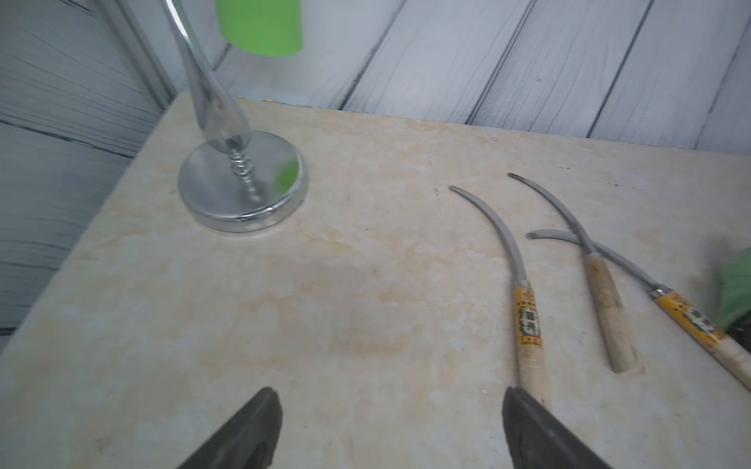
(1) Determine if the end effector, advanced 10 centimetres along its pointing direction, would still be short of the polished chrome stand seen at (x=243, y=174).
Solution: Yes.
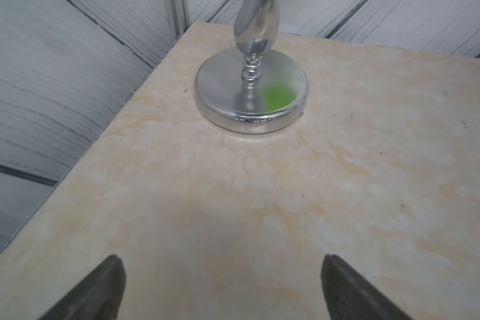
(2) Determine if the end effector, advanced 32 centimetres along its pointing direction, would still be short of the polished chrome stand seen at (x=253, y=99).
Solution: No.
